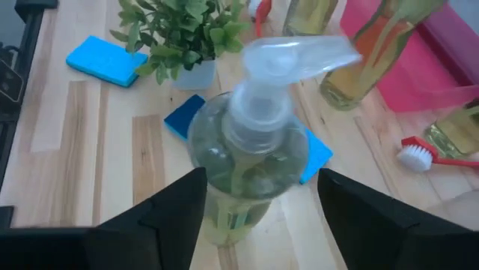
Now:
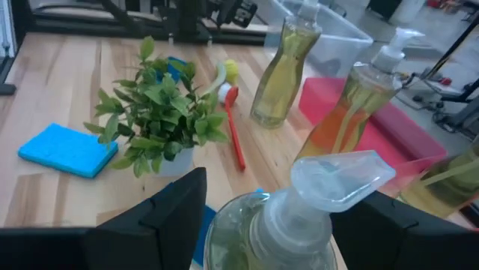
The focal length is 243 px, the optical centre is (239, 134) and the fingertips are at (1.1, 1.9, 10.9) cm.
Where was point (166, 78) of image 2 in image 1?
out of view
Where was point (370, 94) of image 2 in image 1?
out of view
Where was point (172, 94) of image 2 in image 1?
[189, 0]
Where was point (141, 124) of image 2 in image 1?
[164, 35]
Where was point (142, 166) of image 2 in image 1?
[163, 73]
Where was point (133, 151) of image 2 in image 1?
[154, 59]
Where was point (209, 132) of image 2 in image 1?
[226, 42]
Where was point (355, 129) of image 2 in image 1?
[393, 42]
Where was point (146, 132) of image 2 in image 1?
[167, 42]
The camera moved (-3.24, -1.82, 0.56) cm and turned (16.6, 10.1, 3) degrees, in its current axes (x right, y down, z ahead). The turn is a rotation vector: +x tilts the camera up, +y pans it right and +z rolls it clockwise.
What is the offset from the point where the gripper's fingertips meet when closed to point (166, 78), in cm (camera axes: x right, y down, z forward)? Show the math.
Match in image 1: out of view, so can't triangulate
Depth by eye ≈ 24.4 cm
Right of the camera = (x − centre x) × depth / focal length = (166 − 239) × 24.4 / 243 = -7.3 cm
Down from the camera = (y − centre y) × depth / focal length = (78 − 134) × 24.4 / 243 = -5.6 cm
Offset = (right, down, depth) − fingertips = (-7.3, -5.6, 24.4) − (1.1, 1.9, 10.9) = (-8.4, -7.5, 13.5) cm
Would closing now pinch that exact spot? no
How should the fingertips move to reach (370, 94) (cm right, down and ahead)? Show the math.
Match in image 1: out of view, so can't triangulate
Depth by eye ≈ 28.5 cm
Right of the camera ≈ 15.5 cm
Down from the camera ≈ -4.8 cm
Offset = (right, down, depth) − fingertips = (15.5, -4.8, 28.5) − (1.1, 1.9, 10.9) = (14.4, -6.7, 17.6) cm
Would closing now pinch that exact spot? no
